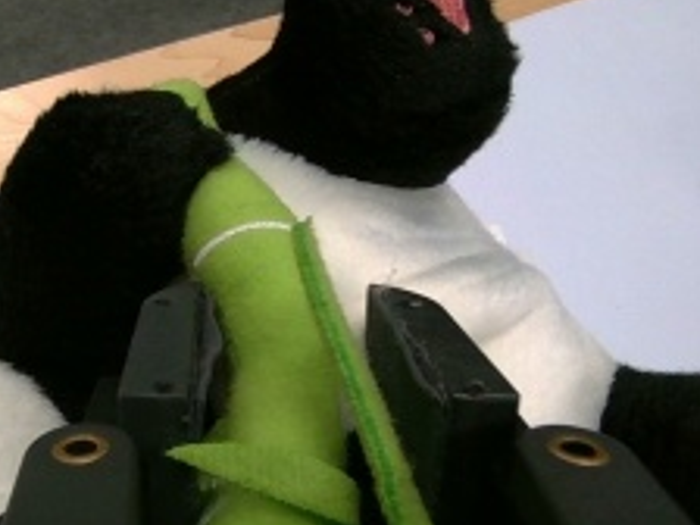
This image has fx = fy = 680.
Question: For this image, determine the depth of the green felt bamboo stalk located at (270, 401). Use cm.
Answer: The green felt bamboo stalk located at (270, 401) sits about 8.8 cm away.

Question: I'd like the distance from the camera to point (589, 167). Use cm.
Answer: 31.6 cm from the camera.

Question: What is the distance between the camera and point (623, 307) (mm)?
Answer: Roughly 273 mm.

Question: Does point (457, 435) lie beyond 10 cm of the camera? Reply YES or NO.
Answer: NO

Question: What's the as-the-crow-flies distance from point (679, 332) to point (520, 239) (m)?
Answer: About 0.066 m apart.

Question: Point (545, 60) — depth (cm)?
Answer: It's 35.6 cm away.

